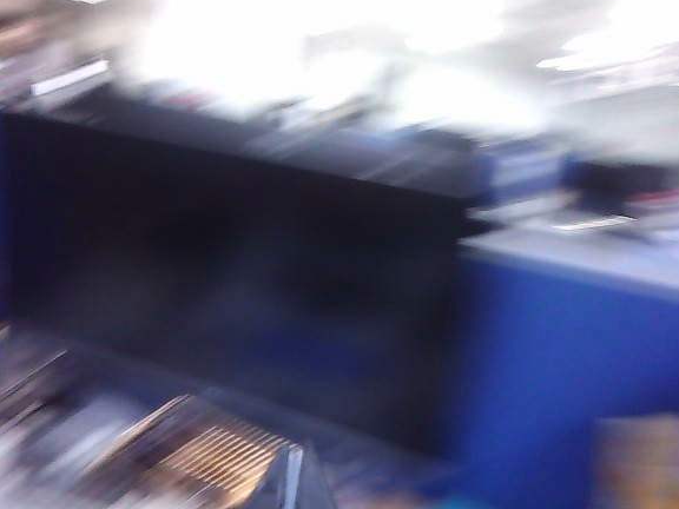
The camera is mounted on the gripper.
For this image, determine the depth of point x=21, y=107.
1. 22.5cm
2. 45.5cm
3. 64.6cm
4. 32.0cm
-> 3
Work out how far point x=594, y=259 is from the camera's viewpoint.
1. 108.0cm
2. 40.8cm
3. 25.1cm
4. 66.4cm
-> 4
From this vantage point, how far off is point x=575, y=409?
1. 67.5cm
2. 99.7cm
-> 1
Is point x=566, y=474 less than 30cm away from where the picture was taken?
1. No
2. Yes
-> 1
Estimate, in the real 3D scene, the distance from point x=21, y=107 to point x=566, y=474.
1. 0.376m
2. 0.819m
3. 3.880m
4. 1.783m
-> 2
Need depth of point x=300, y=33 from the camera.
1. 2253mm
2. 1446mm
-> 1
